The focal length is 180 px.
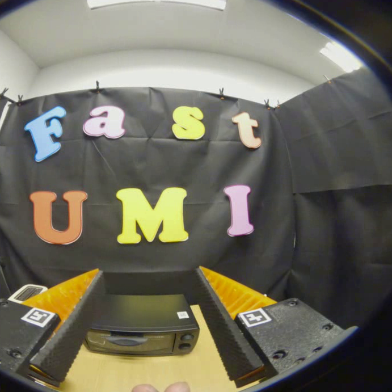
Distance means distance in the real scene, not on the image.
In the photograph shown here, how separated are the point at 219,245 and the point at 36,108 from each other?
1435mm

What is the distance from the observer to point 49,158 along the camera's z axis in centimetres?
68.5

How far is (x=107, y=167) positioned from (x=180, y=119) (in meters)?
0.52

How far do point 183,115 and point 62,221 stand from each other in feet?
3.07

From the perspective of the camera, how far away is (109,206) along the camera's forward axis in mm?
781

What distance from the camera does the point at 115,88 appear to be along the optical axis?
2.807ft

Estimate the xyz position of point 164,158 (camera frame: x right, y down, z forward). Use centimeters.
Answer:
(-15.6, -22.0, 90.5)

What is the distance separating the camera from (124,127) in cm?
85.2

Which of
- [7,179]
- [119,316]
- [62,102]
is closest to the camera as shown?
[119,316]

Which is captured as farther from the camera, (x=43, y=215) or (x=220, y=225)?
(x=220, y=225)

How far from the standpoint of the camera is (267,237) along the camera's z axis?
1.02m

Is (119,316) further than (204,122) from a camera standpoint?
No

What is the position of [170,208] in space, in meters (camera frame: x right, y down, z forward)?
(-0.123, 0.067, 0.884)

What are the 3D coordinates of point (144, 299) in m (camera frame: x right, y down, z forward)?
(-0.155, 0.413, 0.519)

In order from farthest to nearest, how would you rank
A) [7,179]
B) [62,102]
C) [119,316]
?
[62,102] > [7,179] > [119,316]

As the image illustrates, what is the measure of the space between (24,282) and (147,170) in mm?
990

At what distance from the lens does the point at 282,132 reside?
1.19 metres

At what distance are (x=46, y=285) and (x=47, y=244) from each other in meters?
0.26

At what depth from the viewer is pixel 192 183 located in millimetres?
944

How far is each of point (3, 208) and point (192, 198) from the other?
1.02 m

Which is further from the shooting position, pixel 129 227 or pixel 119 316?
pixel 129 227

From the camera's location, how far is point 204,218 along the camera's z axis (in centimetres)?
92.9

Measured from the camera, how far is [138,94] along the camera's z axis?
0.90 meters
